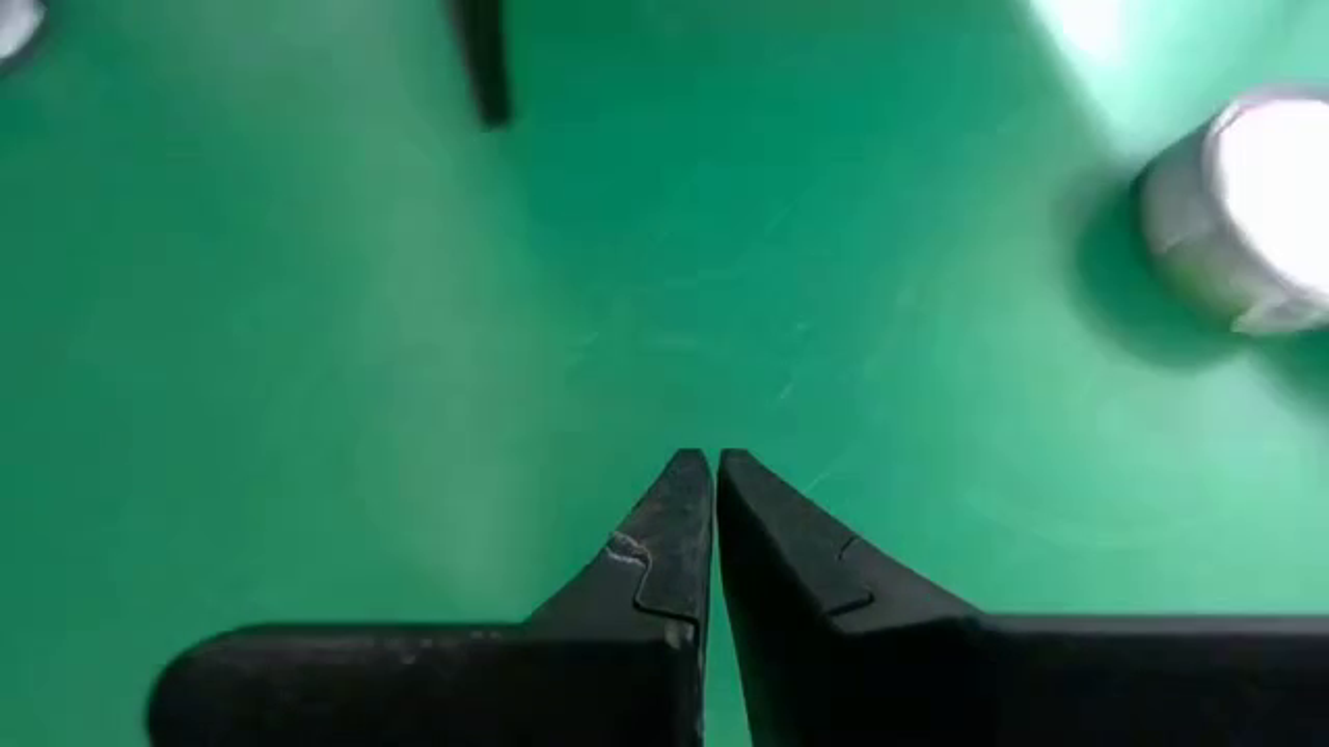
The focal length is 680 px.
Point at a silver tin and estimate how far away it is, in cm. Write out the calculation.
Location: (1238, 208)
Endpoints: (1231, 102), (1231, 324)
Size in pixels = 324 - 102 = 222 px
Actual size ≈ 7.9 cm
Distance = focal length · actual size / size in pixels = 680 · 7.9 / 222 = 24.2 cm
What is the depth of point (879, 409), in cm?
22.0
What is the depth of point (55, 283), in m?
0.20
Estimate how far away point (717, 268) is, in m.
0.23
